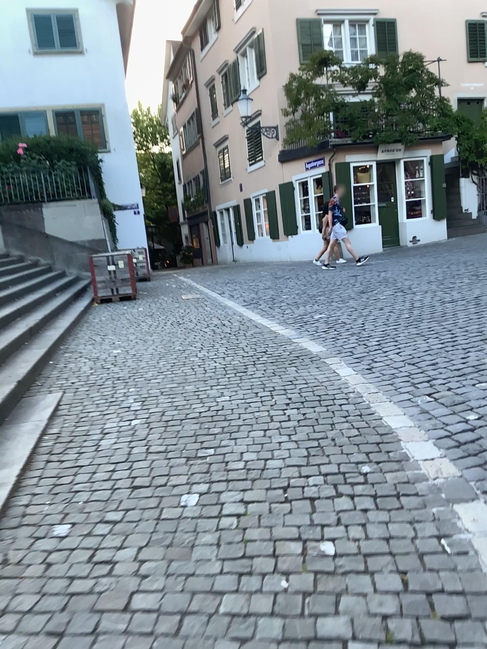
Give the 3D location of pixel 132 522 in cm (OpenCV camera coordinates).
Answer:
(-50, 92, 242)

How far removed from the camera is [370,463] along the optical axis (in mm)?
2789

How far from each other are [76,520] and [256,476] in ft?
2.92

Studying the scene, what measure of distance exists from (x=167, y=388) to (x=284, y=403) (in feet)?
3.57

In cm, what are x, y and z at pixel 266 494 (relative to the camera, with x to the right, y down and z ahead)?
(11, 85, 257)

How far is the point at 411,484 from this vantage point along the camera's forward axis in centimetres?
255

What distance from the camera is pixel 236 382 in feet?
14.5

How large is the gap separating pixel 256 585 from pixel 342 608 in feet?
1.04

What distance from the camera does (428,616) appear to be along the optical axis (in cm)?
173

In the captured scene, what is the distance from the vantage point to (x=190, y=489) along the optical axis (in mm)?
2680

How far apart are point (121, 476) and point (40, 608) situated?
0.99m

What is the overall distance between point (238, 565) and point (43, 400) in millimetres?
2747

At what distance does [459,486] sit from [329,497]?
23.7 inches

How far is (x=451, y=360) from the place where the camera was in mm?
4348

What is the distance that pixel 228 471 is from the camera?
2840 mm

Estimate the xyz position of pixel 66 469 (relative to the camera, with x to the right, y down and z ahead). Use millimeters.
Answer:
(-992, 853, 3018)

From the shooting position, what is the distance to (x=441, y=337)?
4977mm

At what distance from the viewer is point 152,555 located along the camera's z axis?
216cm
